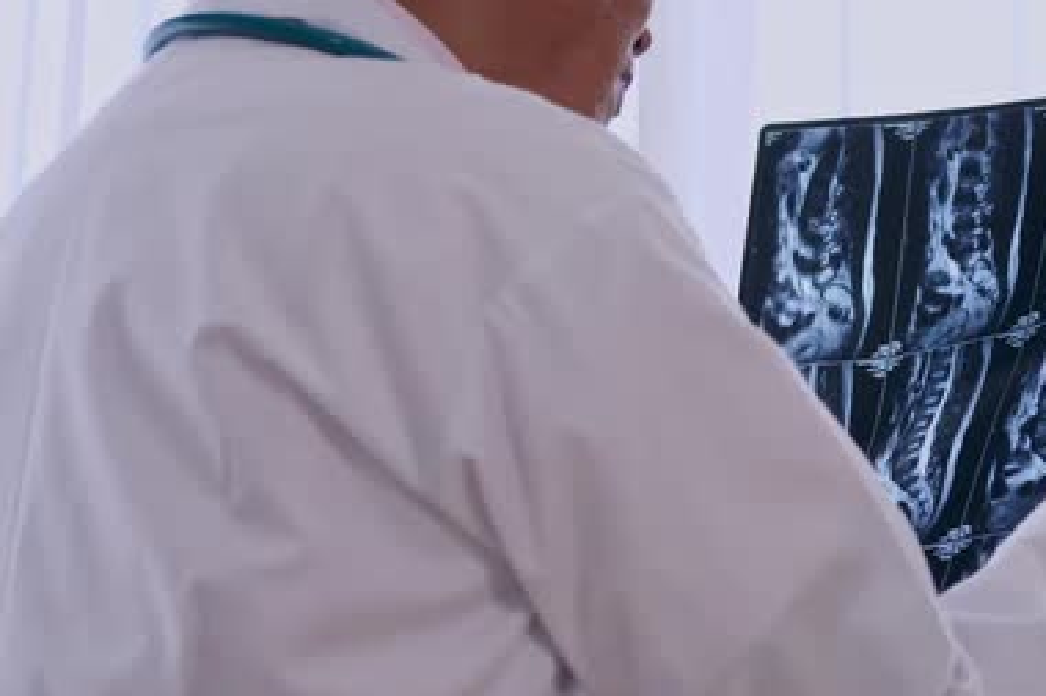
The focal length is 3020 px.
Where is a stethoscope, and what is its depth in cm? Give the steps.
Location: (262, 34)
Opposite edges: (158, 26), (400, 59)
Apparent size = sqrt((400 - 158)**2 + (59 - 26)**2) = 244 px
Physical size ~ 11.5 cm
Distance from the camera = focal length * physical size / apparent size = 3020 * 11.5 / 244 = 142.3 cm
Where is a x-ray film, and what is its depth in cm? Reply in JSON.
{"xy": [1022, 284], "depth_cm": 171.6}
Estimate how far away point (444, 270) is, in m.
1.303
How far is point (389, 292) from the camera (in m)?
1.302
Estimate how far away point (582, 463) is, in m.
1.287
